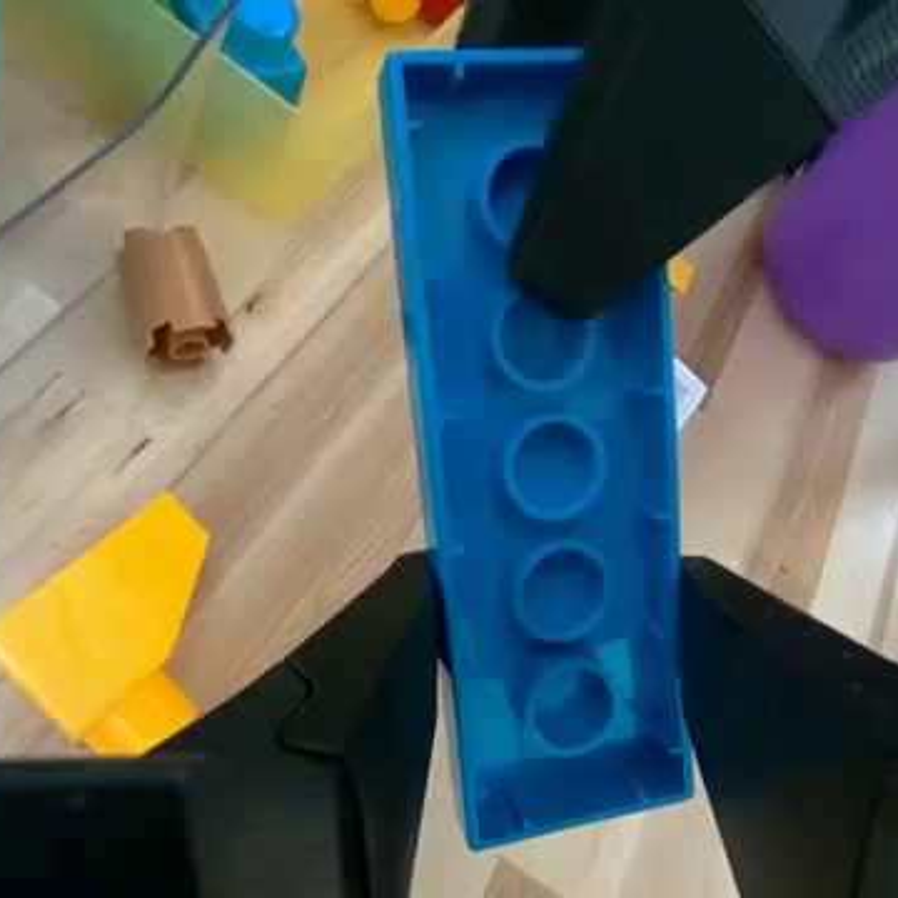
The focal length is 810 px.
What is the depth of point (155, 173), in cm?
31.8
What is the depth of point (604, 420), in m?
0.099
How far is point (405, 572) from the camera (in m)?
0.099
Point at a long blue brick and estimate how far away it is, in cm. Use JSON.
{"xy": [540, 487], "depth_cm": 9.7}
